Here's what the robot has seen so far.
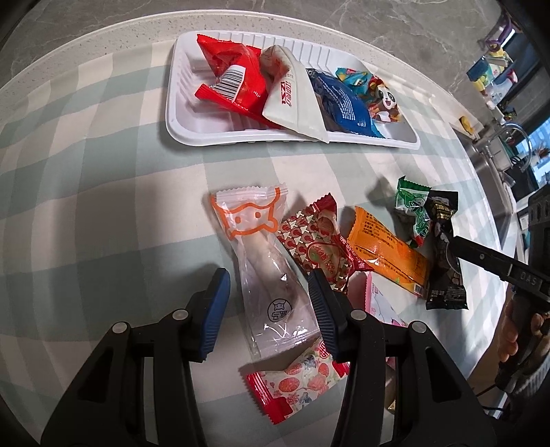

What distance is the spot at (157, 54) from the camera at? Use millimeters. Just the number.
172
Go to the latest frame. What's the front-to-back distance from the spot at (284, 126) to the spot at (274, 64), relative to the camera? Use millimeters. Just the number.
32
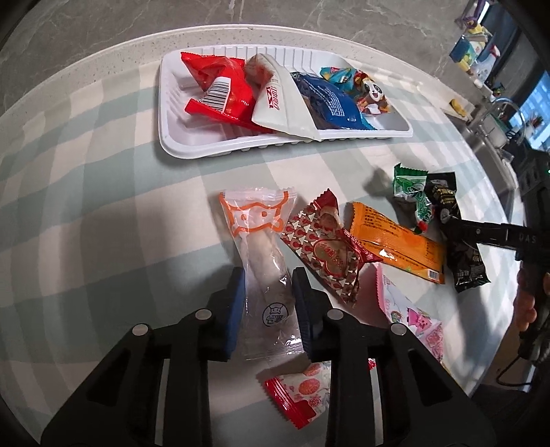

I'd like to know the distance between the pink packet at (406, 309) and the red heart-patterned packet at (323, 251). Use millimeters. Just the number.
73
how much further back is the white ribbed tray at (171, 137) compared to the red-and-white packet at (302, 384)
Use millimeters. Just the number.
35
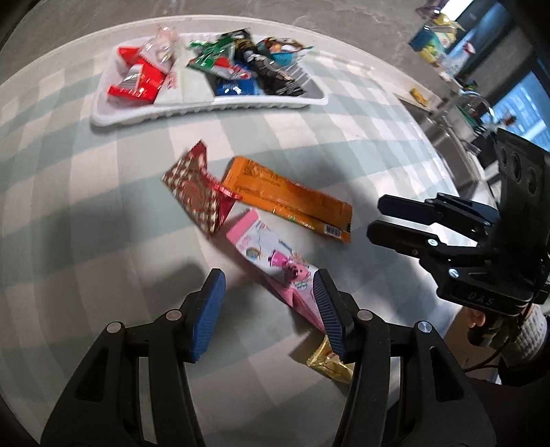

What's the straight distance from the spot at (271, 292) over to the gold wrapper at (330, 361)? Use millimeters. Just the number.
74
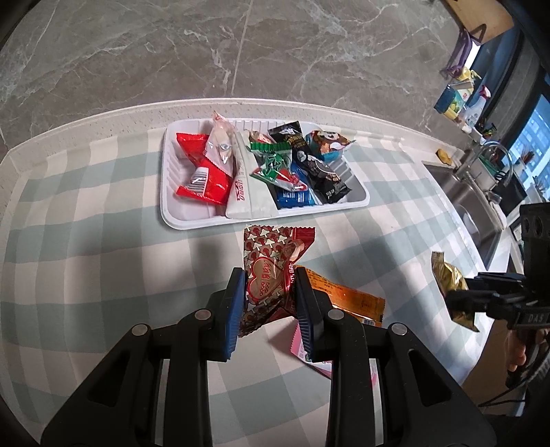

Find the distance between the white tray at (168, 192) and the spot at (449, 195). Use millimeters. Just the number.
1117
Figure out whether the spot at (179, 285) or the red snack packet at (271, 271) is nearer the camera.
red snack packet at (271, 271)
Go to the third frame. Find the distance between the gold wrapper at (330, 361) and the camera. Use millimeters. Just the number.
133
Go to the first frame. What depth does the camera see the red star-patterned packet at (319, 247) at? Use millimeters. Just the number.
132
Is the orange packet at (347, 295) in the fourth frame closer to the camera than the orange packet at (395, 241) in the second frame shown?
no
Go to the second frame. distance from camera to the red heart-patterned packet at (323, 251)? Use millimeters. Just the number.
129
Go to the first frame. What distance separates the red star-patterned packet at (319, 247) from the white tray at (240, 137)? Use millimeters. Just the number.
86
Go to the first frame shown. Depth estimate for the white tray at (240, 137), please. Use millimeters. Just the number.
128
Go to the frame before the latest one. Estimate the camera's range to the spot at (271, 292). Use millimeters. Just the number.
154
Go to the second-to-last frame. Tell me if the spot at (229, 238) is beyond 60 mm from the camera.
yes
